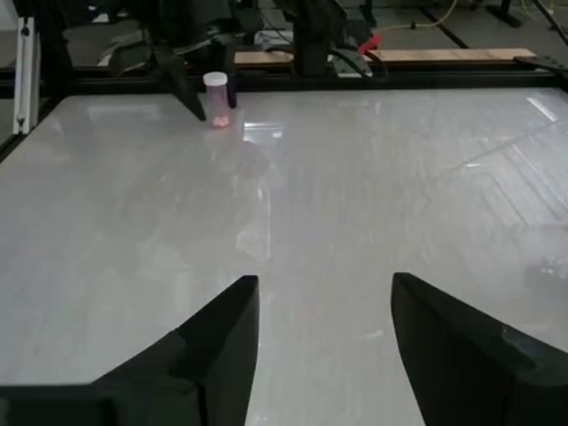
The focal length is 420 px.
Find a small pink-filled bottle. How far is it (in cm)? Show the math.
Position in the image: (215, 79)
Opposite edges: (215, 71), (219, 126)
Apparent size = sqrt((219 - 215)**2 + (126 - 71)**2) = 55 px
Real size ~ 6.3 cm
Distance from the camera = focal length * real size / apparent size = 420 * 6.3 / 55 = 48.1 cm
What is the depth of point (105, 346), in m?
0.272
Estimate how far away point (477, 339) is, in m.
0.070
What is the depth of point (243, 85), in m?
0.597
